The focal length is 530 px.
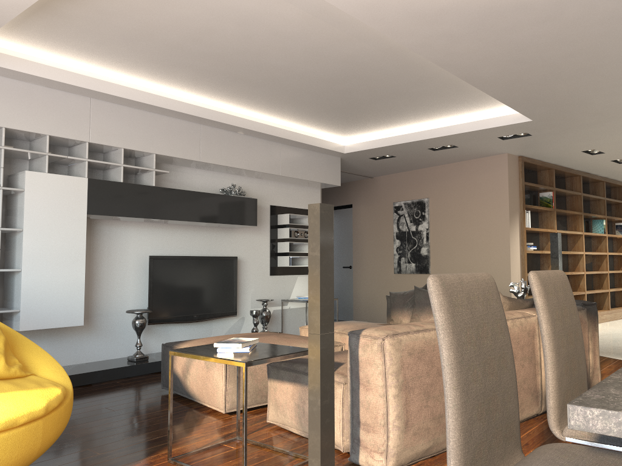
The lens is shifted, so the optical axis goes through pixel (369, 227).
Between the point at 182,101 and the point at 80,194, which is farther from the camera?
the point at 182,101

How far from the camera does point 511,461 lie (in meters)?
1.49

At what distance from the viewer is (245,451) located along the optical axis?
93.5 inches

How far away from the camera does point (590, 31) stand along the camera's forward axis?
11.4 ft

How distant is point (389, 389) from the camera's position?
2.54 metres

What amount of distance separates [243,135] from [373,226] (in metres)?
3.52

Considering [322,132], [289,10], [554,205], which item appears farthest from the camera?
[554,205]

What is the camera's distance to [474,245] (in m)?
7.59

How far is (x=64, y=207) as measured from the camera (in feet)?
14.8

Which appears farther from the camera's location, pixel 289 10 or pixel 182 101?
pixel 182 101

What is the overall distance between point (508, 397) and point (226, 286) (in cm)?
502

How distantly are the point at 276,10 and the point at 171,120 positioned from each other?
231 cm

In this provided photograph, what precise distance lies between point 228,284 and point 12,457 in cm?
393

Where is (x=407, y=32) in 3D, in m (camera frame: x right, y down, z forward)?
(0.25, -1.27, 3.47)

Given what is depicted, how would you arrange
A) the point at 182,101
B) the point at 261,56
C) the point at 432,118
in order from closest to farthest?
the point at 261,56
the point at 182,101
the point at 432,118

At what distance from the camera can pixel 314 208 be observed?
240cm

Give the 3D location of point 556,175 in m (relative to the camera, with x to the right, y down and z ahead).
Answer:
(3.03, -0.85, 8.67)

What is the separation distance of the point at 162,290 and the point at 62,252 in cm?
116

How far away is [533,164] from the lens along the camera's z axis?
7658 mm

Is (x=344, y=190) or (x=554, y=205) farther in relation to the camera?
(x=344, y=190)

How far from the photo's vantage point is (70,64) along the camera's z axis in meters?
4.45

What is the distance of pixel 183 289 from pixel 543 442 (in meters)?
4.02

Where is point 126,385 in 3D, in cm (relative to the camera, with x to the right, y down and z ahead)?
(-204, 133, 449)
